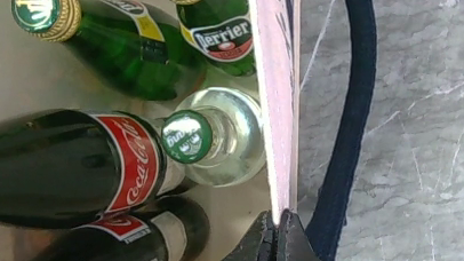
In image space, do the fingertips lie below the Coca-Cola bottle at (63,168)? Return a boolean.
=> True
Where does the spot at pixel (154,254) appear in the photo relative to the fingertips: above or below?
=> Below
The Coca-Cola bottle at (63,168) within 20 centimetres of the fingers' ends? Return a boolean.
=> True
